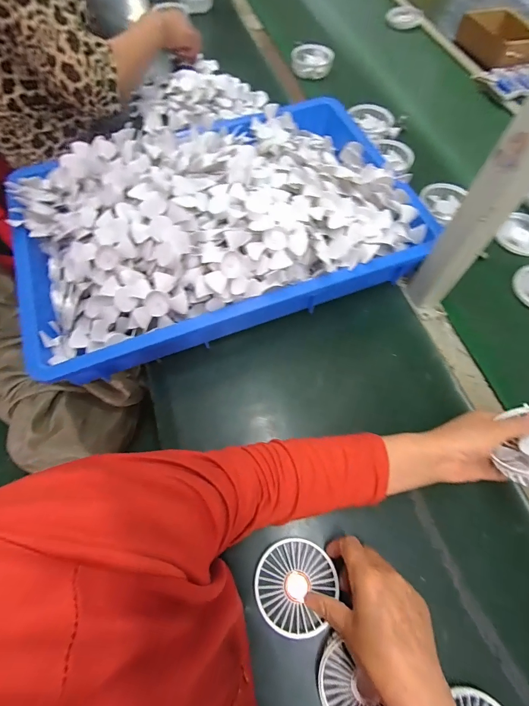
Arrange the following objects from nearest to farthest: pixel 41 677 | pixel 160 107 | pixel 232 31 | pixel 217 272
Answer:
pixel 41 677
pixel 217 272
pixel 160 107
pixel 232 31

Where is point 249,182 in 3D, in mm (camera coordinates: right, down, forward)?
(-21, -222, 447)

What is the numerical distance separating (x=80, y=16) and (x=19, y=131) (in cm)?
25.2

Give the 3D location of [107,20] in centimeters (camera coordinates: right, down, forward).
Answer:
(-40.8, -85.8, 87.9)

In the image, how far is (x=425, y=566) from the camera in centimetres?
37.1

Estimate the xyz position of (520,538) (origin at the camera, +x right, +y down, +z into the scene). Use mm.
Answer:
(279, 203, 373)

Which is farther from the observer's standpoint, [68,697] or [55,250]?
[55,250]

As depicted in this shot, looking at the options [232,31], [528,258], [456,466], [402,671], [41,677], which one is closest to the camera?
[41,677]

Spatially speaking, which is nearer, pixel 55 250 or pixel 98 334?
pixel 98 334

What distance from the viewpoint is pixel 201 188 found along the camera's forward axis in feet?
1.504

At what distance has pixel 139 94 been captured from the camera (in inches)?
27.97

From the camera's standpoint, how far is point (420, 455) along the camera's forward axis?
353 millimetres

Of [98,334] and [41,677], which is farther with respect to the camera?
[98,334]

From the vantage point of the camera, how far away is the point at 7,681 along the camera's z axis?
10.7 cm

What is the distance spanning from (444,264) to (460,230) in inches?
1.97

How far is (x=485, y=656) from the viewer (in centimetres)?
33.7

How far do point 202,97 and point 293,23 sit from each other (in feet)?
1.474

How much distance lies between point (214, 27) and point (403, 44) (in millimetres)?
482

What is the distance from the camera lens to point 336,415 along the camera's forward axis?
1.460ft

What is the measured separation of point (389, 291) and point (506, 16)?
2.928 ft

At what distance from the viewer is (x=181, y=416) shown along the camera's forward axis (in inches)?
17.04

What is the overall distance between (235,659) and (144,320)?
1.174 ft

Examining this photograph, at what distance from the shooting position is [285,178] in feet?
1.546
